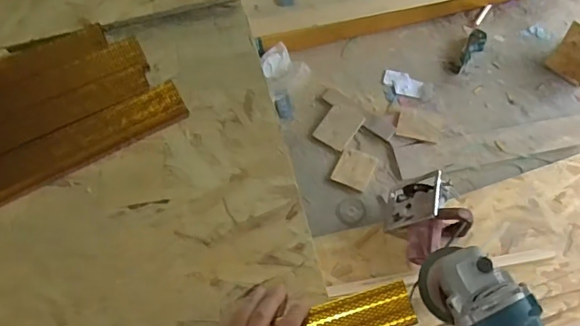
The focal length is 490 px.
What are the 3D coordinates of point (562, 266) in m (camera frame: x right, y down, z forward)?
(0.741, 0.282, 1.260)

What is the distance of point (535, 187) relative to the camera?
1386mm

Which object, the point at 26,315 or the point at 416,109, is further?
the point at 416,109

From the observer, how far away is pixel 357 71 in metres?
1.70

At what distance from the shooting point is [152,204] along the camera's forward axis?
62.3 cm

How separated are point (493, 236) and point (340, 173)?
487 millimetres

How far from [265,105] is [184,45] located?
6.27 inches

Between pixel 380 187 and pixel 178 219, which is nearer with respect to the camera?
pixel 178 219

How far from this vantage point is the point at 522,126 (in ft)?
5.16

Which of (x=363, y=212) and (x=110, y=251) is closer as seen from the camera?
(x=110, y=251)

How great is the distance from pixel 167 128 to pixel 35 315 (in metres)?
0.26

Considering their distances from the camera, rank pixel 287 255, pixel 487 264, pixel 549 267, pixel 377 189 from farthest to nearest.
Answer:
pixel 377 189, pixel 549 267, pixel 287 255, pixel 487 264

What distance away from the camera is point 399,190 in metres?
1.39

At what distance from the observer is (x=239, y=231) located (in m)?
0.59

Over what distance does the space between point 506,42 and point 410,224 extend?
846 mm

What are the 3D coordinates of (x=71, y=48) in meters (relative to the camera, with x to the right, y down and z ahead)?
(-0.298, -0.159, 0.733)

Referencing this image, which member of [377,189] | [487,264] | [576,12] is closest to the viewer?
[487,264]

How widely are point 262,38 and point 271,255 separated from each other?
3.896ft

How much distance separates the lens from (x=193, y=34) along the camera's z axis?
744 millimetres

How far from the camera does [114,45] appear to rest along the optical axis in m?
0.73

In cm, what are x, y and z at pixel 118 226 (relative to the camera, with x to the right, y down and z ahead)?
(-20.0, 7.5, 61.5)

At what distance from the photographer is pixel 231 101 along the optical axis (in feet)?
2.23

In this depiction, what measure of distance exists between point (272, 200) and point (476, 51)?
1.34m
